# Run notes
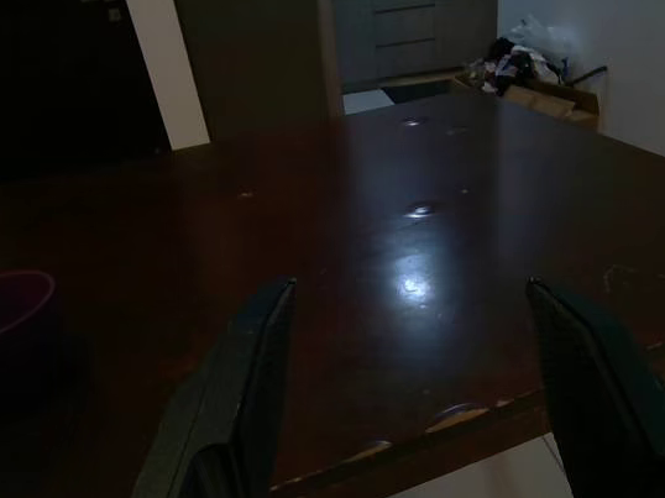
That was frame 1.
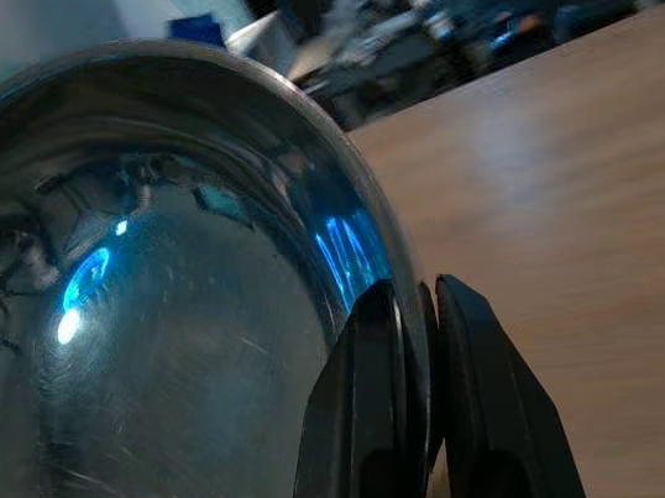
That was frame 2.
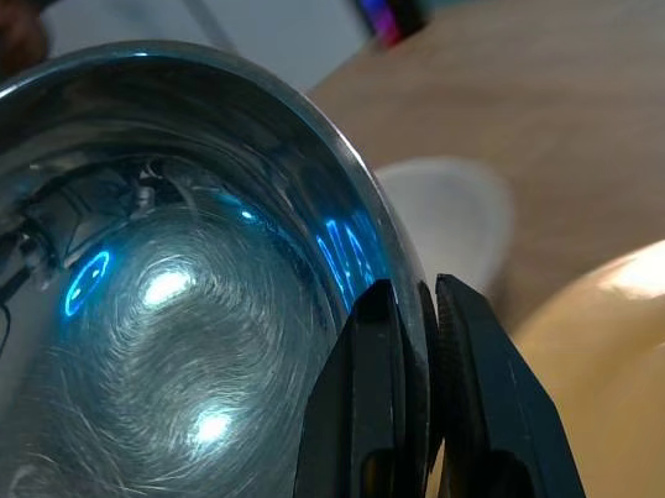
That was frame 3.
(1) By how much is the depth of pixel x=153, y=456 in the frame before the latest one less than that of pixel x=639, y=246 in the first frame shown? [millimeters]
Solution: 295
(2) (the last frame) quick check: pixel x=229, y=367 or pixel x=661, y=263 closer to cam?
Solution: pixel x=229, y=367
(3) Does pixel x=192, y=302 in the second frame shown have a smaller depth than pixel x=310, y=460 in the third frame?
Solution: nope
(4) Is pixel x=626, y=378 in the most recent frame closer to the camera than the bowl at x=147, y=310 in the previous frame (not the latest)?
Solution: nope
